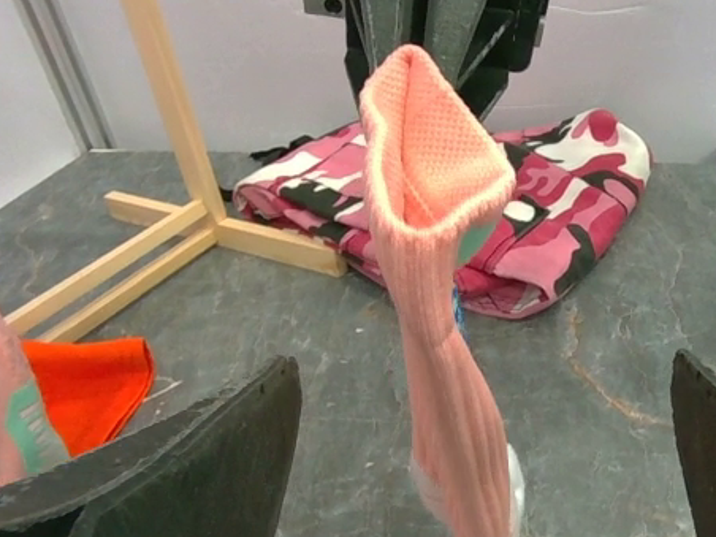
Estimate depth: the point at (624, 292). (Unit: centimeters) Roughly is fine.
Approximately 47 centimeters.
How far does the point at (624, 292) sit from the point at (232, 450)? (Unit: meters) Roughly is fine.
My estimate is 0.42 meters.
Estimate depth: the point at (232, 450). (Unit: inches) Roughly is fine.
Depth: 5 inches.
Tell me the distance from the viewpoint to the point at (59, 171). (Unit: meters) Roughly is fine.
About 0.83 meters from the camera.
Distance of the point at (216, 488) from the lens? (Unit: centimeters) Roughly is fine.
Estimated at 11 centimeters.
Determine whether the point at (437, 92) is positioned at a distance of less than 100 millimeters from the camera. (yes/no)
No
